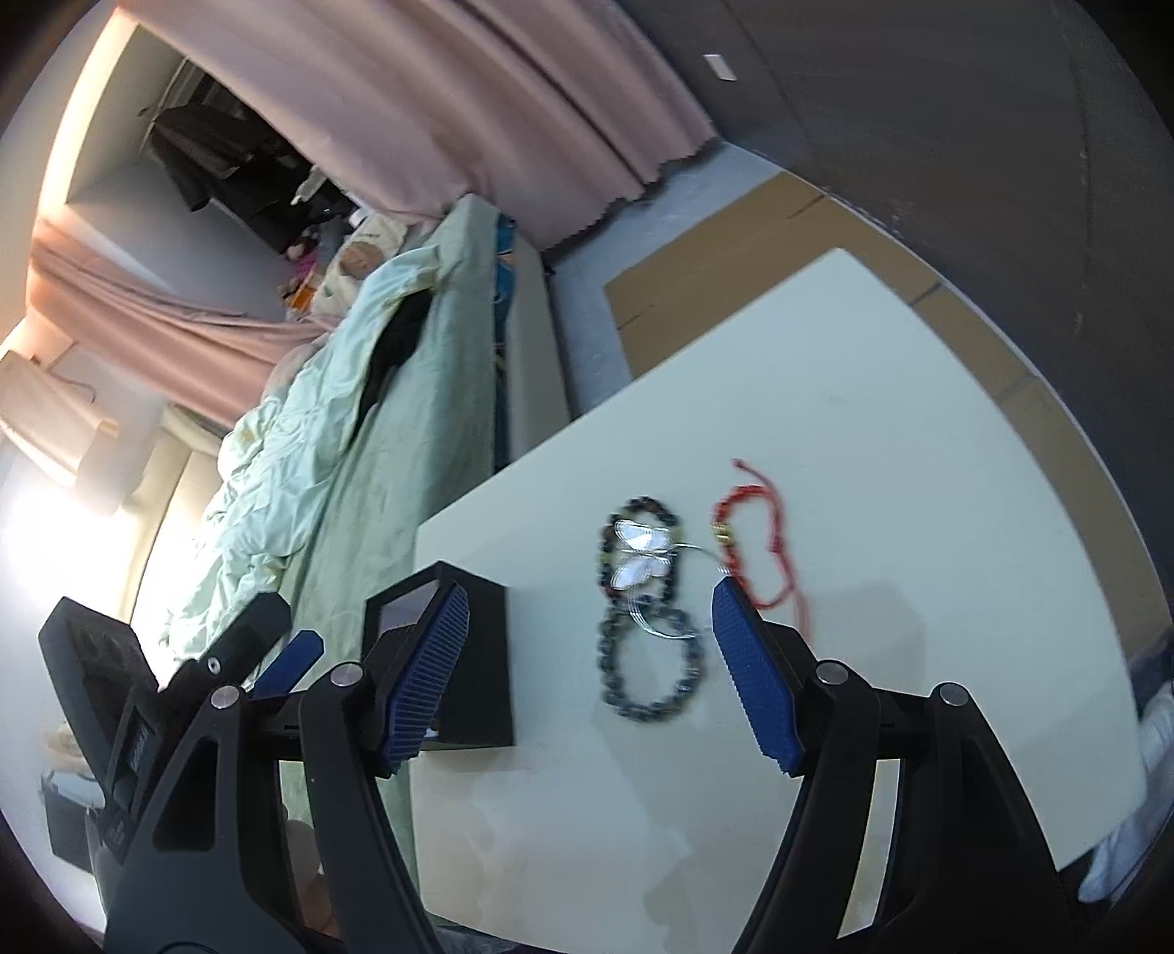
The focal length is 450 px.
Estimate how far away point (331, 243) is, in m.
1.82
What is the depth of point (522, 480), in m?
0.36
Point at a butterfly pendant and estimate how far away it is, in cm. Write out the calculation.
Position in the image: (646, 544)
Edges: (640, 584), (644, 524)
Apparent size = sqrt((644 - 640)**2 + (584 - 524)**2) = 60 px
Real size ~ 3.4 cm
Distance = focal length * real size / apparent size = 450 * 3.4 / 60 = 25.5 cm
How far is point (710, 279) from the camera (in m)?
1.02
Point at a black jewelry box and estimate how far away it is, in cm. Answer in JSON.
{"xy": [475, 717], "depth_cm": 23.4}
